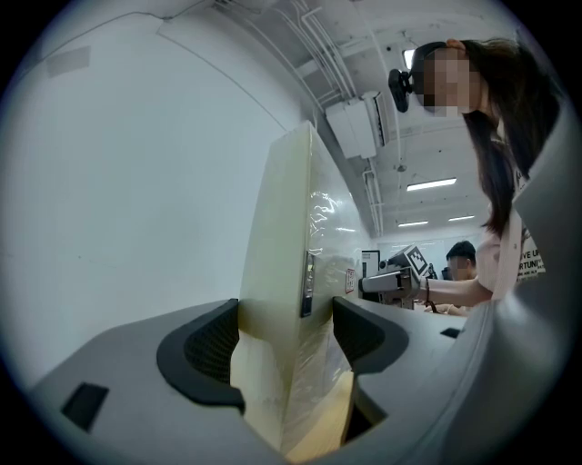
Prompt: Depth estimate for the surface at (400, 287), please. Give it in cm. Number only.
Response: 21

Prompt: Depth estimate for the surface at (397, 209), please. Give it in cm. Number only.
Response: 464

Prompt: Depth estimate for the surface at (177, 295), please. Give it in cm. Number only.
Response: 37

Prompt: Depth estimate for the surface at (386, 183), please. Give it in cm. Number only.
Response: 366

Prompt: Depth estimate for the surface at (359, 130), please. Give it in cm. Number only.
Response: 150

